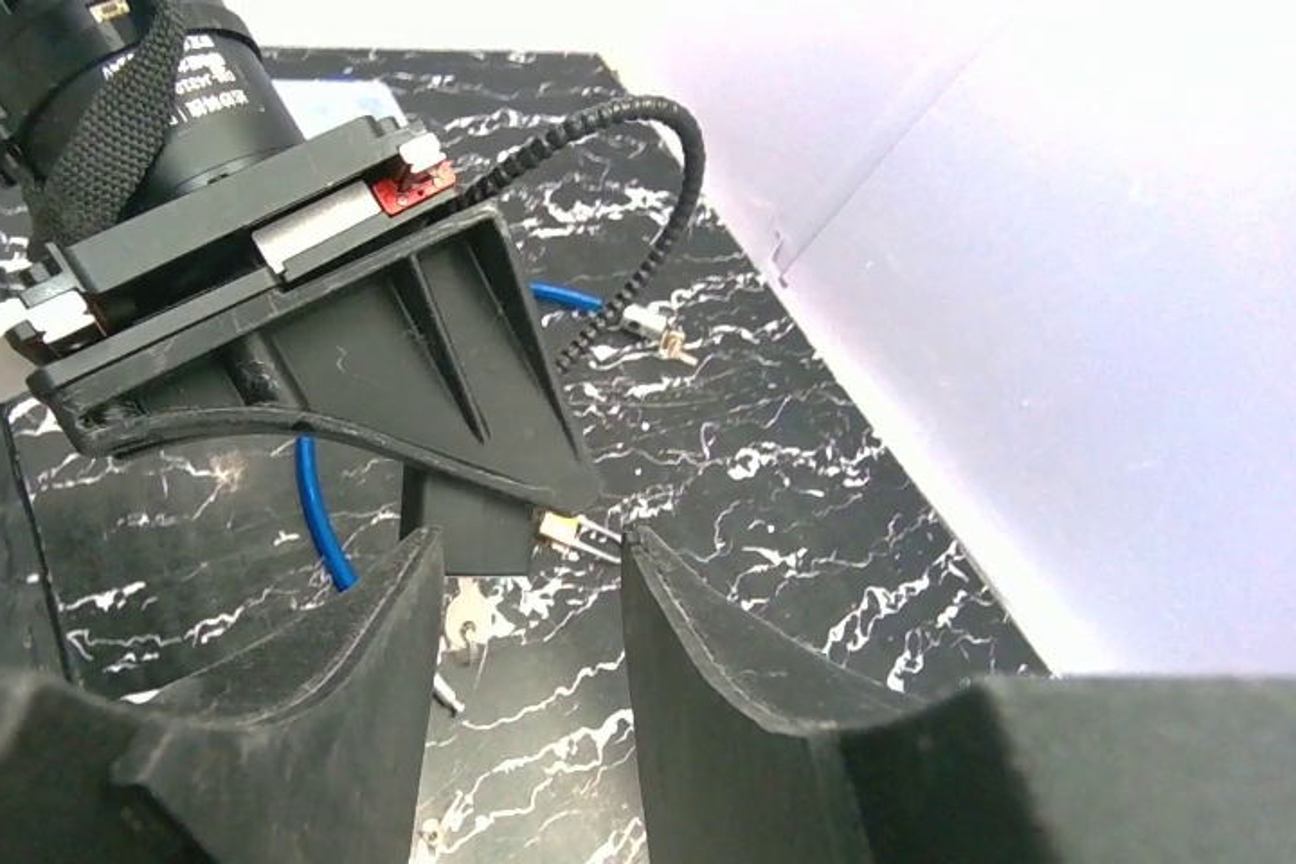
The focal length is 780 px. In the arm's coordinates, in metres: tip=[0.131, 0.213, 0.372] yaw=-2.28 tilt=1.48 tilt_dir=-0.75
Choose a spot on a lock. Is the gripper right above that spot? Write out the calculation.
Lock: pixel (468, 522)
Spot straight below the gripper: (311, 823)
Offset right in the image ≈ -0.001 m
Offset up in the image ≈ 0.026 m
Image right, in the arm's axes = (cos(yaw), sin(yaw)) = (cos(-2.28), sin(-2.28)) = (-0.651, -0.759)
Image up, in the arm's axes = (-sin(yaw), cos(yaw)) = (0.759, -0.651)
Move = offset right · image right + offset up · image up = -0.001 · (-0.651, -0.759) + 0.026 · (0.759, -0.651) = (0.020, -0.016) m
Target = tip + move = (0.131, 0.213) + (0.020, -0.016) = (0.151, 0.197) m
Distance to move = √(0.020² + (-0.016)²) = 0.026 m
Lined up (within 0.02 m)? 0.026 ≥ 0.02, so no
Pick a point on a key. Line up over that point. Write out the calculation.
Key: pixel (468, 620)
Spot straight below the gripper: (311, 823)
Offset right in the image ≈ 0.085 m
Offset up in the image ≈ 0.127 m
Image right, in the arm's axes = (cos(yaw), sin(yaw)) = (cos(-2.28), sin(-2.28)) = (-0.651, -0.759)
Image up, in the arm's axes = (-sin(yaw), cos(yaw)) = (0.759, -0.651)
Move = offset right · image right + offset up · image up = 0.085 · (-0.651, -0.759) + 0.127 · (0.759, -0.651) = (0.041, -0.147) m
Target = tip + move = (0.131, 0.213) + (0.041, -0.147) = (0.172, 0.066) m
Distance to move = √(0.041² + (-0.147)²) = 0.153 m
Lined up before the move (within 0.02 m)? 0.153 ≥ 0.02, so no
